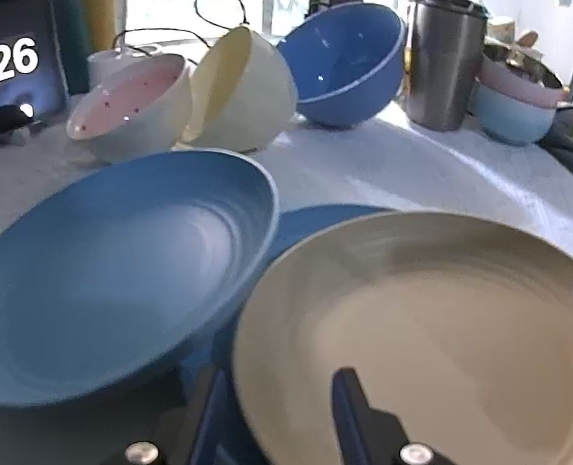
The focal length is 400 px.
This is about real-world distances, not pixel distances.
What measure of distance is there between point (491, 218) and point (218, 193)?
0.23 m

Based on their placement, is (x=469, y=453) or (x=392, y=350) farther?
(x=392, y=350)

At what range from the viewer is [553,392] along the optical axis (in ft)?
0.47

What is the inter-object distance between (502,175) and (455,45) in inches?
6.05

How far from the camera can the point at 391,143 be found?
1.336 feet

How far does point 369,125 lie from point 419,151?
71mm

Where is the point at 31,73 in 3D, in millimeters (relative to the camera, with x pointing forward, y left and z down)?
(366, 288, -194)

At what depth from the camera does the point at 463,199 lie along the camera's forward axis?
0.33m

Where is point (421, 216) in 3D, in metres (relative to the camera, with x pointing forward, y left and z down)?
(0.212, -0.074, -0.010)

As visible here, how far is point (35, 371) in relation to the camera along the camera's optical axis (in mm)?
151

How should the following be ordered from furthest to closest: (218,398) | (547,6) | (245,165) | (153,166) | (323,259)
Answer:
(547,6), (153,166), (245,165), (323,259), (218,398)

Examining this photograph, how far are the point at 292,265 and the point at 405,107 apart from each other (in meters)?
0.38

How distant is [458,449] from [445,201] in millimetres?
231

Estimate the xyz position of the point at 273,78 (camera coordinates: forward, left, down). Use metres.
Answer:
(0.305, 0.010, -0.125)

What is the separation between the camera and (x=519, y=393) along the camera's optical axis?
0.15 metres

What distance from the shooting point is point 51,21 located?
14.50 inches

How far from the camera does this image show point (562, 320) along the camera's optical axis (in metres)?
0.17

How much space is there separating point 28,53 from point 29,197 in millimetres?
215

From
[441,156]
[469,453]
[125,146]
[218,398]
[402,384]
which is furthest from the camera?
[441,156]

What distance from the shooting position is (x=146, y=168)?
259 millimetres

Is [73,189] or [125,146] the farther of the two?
[125,146]

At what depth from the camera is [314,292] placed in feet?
0.61
